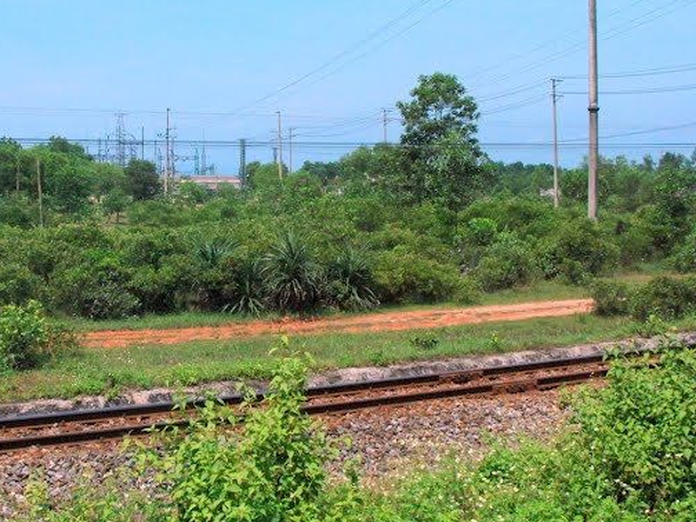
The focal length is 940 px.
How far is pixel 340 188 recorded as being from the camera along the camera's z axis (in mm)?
40981

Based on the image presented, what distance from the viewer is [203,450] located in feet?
18.5

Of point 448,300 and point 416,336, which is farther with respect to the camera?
point 448,300

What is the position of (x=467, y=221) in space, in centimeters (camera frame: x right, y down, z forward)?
(396, -135, 3196)

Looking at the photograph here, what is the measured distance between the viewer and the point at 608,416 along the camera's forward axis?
756 centimetres

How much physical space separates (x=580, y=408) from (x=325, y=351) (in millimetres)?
8280

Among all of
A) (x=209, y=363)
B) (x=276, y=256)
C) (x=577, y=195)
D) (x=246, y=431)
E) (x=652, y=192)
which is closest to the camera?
(x=246, y=431)

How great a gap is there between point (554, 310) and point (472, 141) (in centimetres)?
1437

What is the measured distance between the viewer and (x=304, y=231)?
887 inches

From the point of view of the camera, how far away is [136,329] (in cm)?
1922

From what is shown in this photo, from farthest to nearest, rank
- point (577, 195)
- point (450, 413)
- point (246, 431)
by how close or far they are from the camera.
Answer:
point (577, 195) > point (450, 413) > point (246, 431)

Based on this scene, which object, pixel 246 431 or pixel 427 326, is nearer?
pixel 246 431

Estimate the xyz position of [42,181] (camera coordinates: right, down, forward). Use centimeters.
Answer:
(-1110, -285, 3300)

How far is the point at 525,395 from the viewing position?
487 inches

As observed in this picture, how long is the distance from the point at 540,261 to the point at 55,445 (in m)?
19.7

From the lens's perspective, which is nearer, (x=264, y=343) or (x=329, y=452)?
(x=329, y=452)

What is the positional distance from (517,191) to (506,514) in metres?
56.8

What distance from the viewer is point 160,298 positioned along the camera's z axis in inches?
827

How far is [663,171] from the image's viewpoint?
124 ft

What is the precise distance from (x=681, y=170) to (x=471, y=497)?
3364 cm

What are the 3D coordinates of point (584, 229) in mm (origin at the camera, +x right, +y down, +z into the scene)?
(6824, -946, 28037)

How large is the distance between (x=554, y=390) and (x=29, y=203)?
2192cm

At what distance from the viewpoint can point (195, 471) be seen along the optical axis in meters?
5.58
